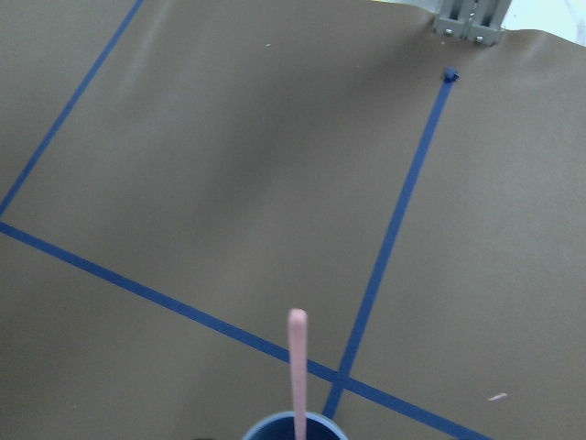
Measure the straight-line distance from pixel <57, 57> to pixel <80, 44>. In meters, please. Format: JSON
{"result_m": 0.033}
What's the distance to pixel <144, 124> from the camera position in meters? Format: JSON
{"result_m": 0.477}
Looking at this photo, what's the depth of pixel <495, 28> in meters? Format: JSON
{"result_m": 0.430}
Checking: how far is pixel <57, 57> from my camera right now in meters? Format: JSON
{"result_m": 0.530}
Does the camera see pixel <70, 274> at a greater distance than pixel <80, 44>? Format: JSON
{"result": false}
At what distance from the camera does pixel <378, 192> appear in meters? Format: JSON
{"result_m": 0.412}
